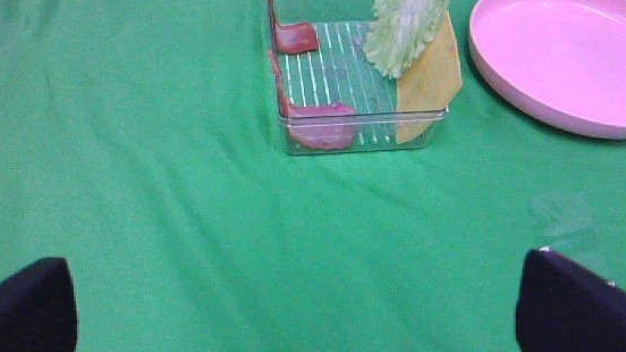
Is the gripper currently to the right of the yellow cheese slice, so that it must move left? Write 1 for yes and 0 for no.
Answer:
0
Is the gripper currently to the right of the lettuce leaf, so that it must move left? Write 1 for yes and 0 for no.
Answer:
0
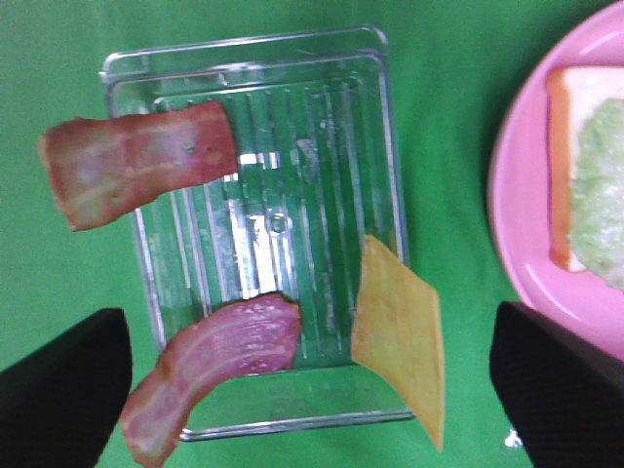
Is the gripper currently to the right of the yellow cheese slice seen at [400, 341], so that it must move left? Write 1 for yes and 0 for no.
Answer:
0
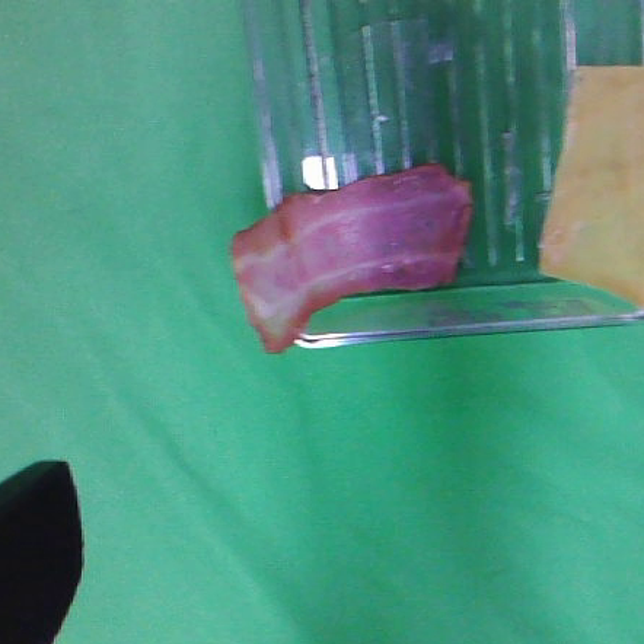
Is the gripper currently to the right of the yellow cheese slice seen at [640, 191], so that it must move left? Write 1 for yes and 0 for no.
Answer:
0
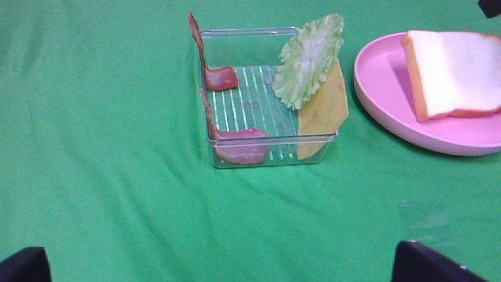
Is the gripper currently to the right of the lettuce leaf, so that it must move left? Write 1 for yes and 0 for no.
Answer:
0
